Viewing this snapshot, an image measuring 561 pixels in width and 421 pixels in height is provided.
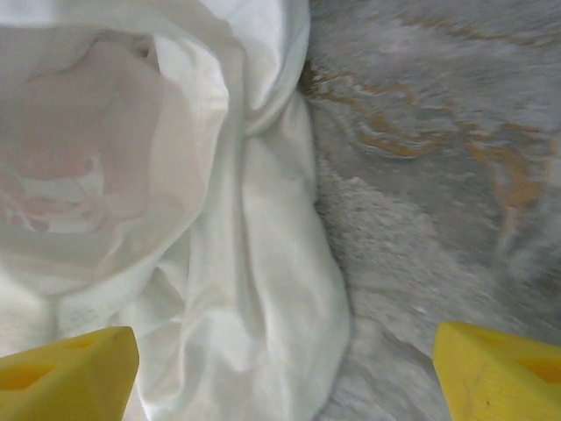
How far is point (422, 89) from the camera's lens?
0.447ft

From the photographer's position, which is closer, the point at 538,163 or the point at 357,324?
the point at 538,163

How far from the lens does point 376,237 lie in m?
0.140

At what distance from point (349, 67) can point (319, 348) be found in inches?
4.87

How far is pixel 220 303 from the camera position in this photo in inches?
5.62

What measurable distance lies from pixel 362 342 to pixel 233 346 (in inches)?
2.12

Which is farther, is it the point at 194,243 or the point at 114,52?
the point at 114,52

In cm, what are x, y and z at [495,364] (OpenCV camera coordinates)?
(4.3, 3.1, 6.8)

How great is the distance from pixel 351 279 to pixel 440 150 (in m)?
0.062

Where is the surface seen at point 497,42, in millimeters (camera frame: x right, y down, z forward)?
(78, -61, 123)

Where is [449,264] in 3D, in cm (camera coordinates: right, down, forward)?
(6.1, 2.0, 12.4)

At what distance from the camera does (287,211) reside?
143mm

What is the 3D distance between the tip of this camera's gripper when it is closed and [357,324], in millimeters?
57

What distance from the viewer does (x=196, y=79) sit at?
0.158 meters

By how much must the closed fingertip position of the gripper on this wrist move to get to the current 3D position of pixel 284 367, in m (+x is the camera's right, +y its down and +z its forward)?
(0.000, 0.027, 0.044)

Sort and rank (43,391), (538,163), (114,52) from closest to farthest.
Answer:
(43,391), (538,163), (114,52)

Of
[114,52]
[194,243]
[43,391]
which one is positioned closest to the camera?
[43,391]

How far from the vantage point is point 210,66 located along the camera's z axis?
14.9 cm

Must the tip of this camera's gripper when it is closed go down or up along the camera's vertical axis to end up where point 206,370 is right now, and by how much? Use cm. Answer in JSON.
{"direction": "down", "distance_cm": 3.5}

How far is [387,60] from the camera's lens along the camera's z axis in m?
0.145

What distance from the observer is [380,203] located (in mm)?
141

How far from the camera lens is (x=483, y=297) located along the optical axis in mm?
117

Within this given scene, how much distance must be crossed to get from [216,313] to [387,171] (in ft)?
0.302

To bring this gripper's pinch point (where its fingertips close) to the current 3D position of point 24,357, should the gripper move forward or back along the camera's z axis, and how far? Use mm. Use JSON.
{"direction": "back", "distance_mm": 19}

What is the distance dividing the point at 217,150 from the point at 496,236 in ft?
0.368

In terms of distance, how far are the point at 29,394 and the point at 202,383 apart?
0.329ft
